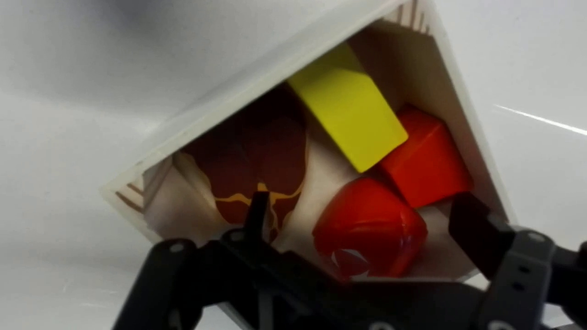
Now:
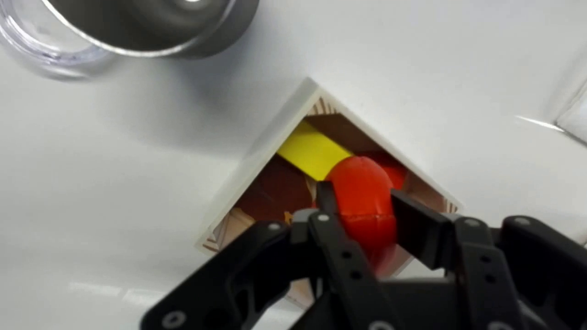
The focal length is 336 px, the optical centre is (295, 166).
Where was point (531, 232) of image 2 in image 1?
on the gripper
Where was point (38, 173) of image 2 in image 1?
out of view
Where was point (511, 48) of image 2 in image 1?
out of view
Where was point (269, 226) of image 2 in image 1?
on the gripper
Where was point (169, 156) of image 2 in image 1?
[78, 120]
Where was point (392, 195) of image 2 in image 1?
on the gripper
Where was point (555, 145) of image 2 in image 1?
out of view
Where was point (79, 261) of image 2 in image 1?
out of view
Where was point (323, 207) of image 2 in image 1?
on the gripper
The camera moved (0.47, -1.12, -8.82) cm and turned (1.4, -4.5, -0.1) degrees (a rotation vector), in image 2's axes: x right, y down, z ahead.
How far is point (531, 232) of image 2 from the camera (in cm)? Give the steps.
In image 1: it moves with the camera, so can't triangulate
Depth by eye ≈ 11.5 cm
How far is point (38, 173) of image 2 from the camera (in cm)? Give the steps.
In image 1: out of view, so can't triangulate
Depth by eye ≈ 26.1 cm
